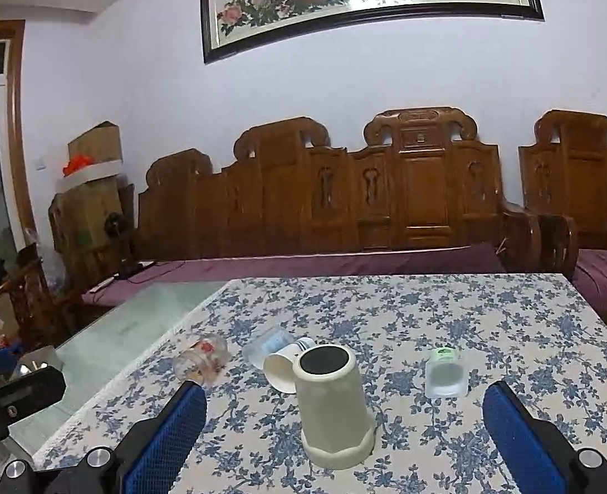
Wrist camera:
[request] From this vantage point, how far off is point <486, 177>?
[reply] 1.36 metres
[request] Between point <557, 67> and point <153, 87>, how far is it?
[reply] 2.32 metres
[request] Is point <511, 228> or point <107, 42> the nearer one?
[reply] point <511, 228>
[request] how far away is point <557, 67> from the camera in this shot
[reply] 1.14 metres
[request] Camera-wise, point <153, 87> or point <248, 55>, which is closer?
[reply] point <248, 55>
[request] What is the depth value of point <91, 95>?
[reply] 2.17 metres
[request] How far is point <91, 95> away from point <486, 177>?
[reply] 2.81 metres
